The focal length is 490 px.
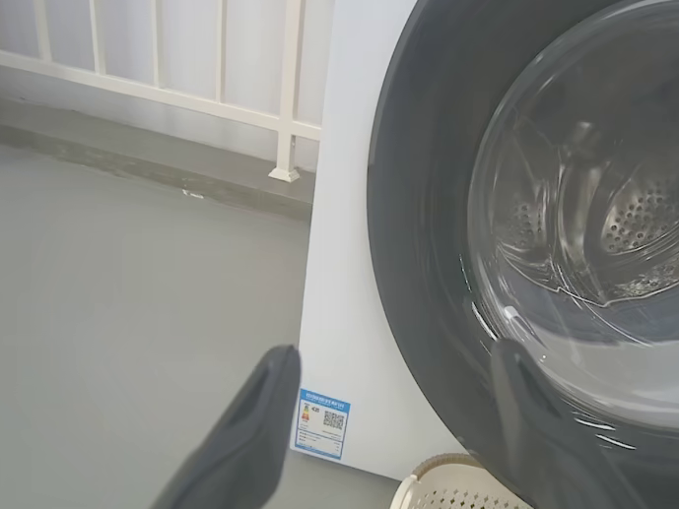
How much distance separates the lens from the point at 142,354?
823 mm

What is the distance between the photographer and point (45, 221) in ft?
3.847

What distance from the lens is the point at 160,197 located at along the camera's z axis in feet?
4.400

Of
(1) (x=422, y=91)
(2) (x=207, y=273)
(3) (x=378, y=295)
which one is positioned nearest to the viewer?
(1) (x=422, y=91)

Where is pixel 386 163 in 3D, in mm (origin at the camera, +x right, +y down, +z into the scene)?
(40, -77, 416)

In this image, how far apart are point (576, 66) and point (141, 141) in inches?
53.01

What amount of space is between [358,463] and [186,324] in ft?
1.395

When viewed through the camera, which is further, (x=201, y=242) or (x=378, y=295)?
(x=201, y=242)

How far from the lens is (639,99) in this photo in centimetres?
38.2

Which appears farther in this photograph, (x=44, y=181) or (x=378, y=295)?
(x=44, y=181)

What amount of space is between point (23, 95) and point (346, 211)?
1533 mm

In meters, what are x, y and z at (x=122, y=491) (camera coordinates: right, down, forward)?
(-0.257, 0.284, 0.605)

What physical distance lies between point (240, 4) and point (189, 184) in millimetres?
480

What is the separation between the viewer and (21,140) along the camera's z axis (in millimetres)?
1463

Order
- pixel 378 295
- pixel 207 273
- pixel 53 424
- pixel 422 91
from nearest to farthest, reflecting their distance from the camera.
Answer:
pixel 422 91, pixel 378 295, pixel 53 424, pixel 207 273

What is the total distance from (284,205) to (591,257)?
932mm

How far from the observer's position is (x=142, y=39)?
134.5 centimetres

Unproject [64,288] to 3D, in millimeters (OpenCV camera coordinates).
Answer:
(-500, 65, 959)

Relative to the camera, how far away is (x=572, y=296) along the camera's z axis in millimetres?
477

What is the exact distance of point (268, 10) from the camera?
121.8 centimetres

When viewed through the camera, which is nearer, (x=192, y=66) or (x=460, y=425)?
(x=460, y=425)

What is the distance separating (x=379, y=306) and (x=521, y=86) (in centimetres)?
25.4

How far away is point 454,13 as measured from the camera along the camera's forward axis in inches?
13.87
